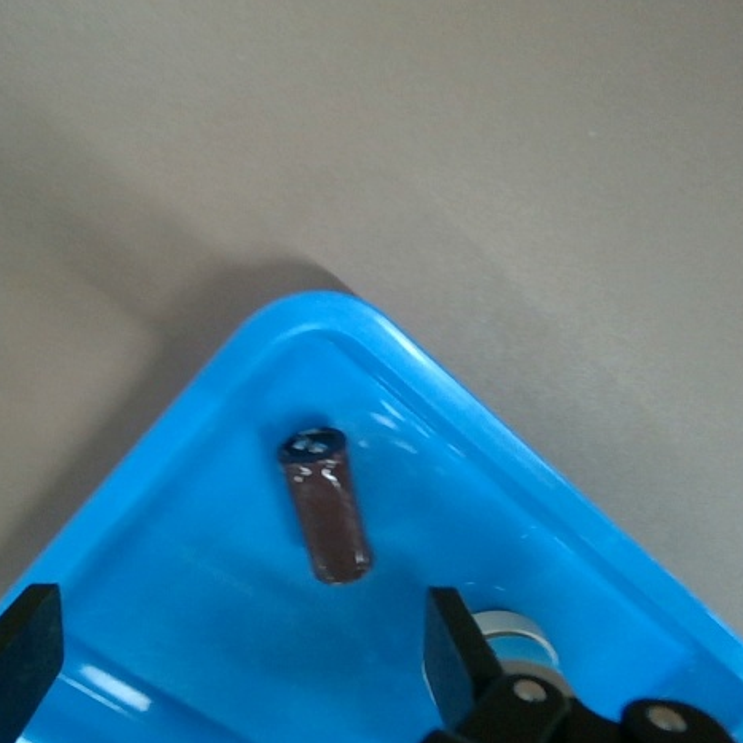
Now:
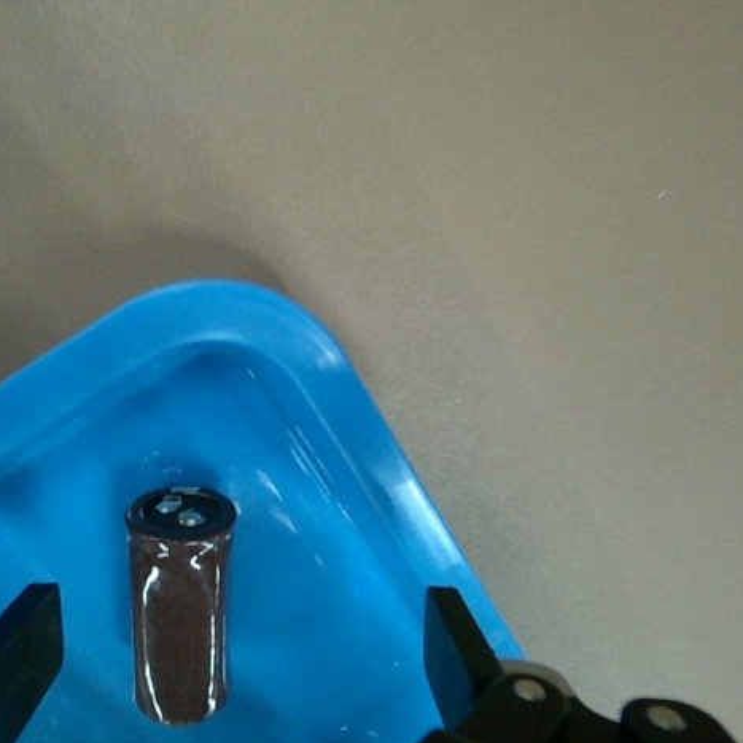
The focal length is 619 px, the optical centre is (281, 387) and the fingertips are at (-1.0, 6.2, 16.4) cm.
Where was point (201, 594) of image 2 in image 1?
[337, 493]
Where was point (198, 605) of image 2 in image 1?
[336, 501]
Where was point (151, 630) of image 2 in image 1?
[310, 522]
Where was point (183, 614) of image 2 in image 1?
[328, 509]
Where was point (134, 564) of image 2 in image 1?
[289, 484]
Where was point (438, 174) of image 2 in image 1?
[422, 175]
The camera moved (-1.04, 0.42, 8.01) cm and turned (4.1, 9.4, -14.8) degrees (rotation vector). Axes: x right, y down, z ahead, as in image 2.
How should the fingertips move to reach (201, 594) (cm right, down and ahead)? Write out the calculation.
Match in image 1: (337, 493)
Lens distortion: small
Without the rotation = (337, 493) rotated by (-4.1, -9.4, 14.8) degrees = (201, 537)
Disparity in y = 537 - 594 = -57 px
Pixels from centre = 537 - 387 = 150 px
Depth = (focal length · move down - pixels from centre · move ahead) / disparity = (619 · 0.42 - 150 · 8.01) / (-57) = (259.98 - 1201.5) / (-57) = -941.52 / (-57) = 16.5 cm
Right of the camera = (x - centre x) · depth / focal length = (201 - 281) · 16.5 / 619 = -2.1 cm
Down from the camera = (y - centre y) · depth / focal length = (594 - 387) · 16.5 / 619 = 5.5 cm
Offset = (right, down, depth) - fingertips = (-2.1, 5.5, 16.5) - (-1.0, 6.2, 16.4) = (-1.1, -0.7, 0.1) cm
Would closing now pinch that exact spot? yes
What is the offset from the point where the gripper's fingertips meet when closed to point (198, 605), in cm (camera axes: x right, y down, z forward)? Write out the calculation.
Match in image 1: (336, 501)
Lens distortion: small
Without the rotation = (336, 501) rotated by (-4.1, -9.4, 14.8) degrees = (198, 545)
Disparity in y = 545 - 605 = -60 px
Pixels from centre = 545 - 387 = 158 px
Depth = (focal length · move down - pixels from centre · move ahead) / disparity = (619 · 0.42 - 158 · 8.01) / (-60) = (259.98 - 1265.58) / (-60) = -1005.6 / (-60) = 16.8 cm
Right of the camera = (x - centre x) · depth / focal length = (198 - 281) · 16.8 / 619 = -2.3 cm
Down from the camera = (y - centre y) · depth / focal length = (605 - 387) · 16.8 / 619 = 5.9 cm
Offset = (right, down, depth) - fingertips = (-2.3, 5.9, 16.8) - (-1.0, 6.2, 16.4) = (-1.3, -0.3, 0.4) cm
Would closing now pinch that exact spot? yes
